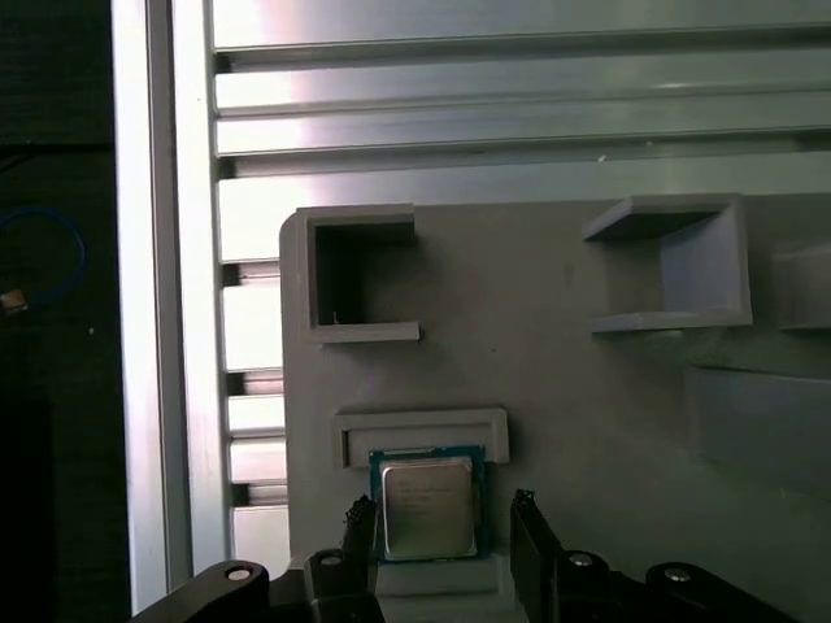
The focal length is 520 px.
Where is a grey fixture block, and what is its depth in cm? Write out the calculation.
Pixel: (673, 249)
Endpoints: (607, 266), (747, 257)
Apparent span = sqrt((747 - 607)**2 + (266 - 257)**2) = 140 px
True span ~ 4.7 cm
Depth = focal length * true span / apparent span = 520 * 4.7 / 140 = 17.5 cm
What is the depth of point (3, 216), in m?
1.045
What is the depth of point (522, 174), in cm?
18.9
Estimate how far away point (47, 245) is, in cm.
104.4
